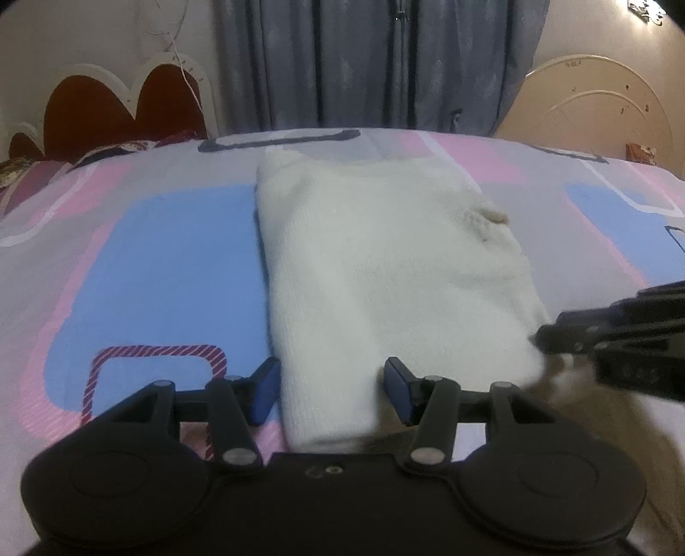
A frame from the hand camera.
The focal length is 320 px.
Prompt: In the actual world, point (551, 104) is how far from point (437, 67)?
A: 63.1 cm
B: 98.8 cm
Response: A: 63.1 cm

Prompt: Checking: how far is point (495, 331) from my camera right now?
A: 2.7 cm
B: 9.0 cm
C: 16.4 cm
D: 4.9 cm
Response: C: 16.4 cm

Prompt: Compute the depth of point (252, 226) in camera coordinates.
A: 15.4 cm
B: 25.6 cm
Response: B: 25.6 cm

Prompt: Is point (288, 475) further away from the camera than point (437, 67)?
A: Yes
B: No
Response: B: No

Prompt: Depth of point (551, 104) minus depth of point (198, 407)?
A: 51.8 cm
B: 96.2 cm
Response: B: 96.2 cm

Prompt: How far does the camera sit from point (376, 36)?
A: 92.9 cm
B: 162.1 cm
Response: A: 92.9 cm

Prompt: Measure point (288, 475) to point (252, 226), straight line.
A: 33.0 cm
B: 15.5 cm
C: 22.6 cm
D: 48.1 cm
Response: C: 22.6 cm

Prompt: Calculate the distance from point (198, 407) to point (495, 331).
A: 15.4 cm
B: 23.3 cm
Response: A: 15.4 cm

